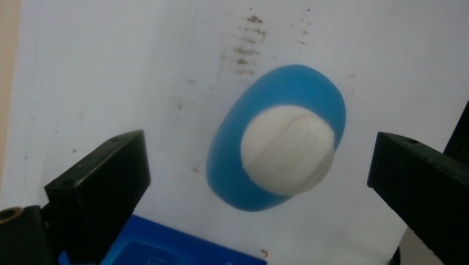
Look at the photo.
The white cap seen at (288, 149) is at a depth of 8cm.
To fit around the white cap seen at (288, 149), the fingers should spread 3cm.
